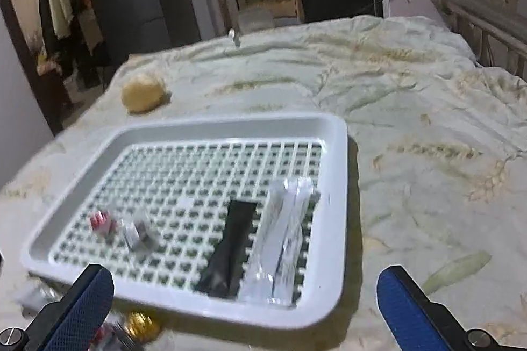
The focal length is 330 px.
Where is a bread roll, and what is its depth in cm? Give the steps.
Position in the image: (144, 93)
Edge pixels: (122, 103), (164, 82)
Size in pixels = sqrt((164 - 122)**2 + (103 - 82)**2) = 47 px
Actual size ~ 8.4 cm
Depth = focal length * actual size / size in pixels = 330 * 8.4 / 47 = 59.0 cm
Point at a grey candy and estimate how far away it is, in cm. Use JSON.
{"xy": [140, 235], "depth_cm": 28.7}
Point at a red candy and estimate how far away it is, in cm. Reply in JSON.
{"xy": [101, 221], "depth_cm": 31.0}
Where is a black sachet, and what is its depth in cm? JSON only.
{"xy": [228, 251], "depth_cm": 25.9}
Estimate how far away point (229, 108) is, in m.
0.50
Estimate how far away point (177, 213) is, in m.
0.33
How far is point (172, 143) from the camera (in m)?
0.43
